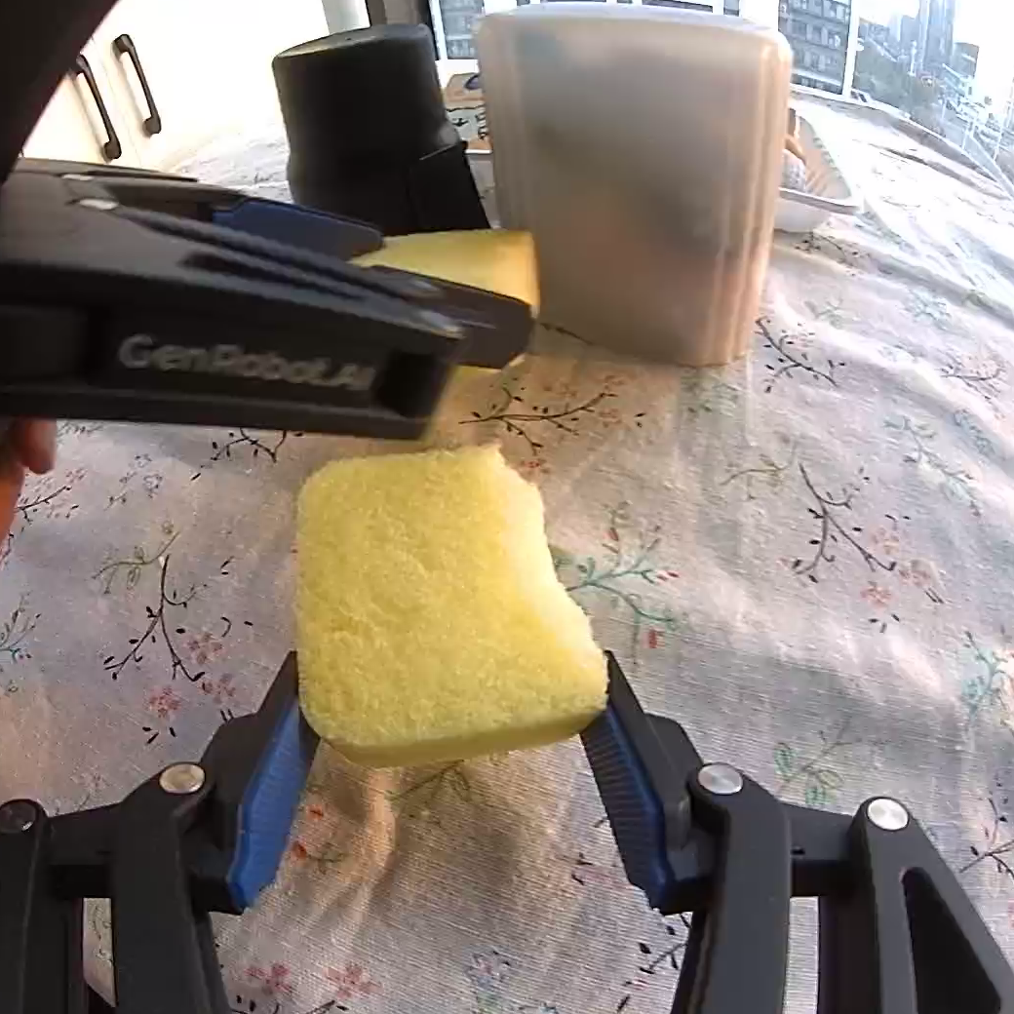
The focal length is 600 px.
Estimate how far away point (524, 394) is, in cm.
20.6
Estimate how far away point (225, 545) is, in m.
0.184
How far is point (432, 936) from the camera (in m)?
0.110
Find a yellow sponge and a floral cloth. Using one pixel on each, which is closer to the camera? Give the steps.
Yellow sponge: pixel (444, 640), depth ≈ 10.7 cm
Floral cloth: pixel (898, 552), depth ≈ 15.0 cm
Comparison: 10.7 < 15.0
Closer to the camera: yellow sponge
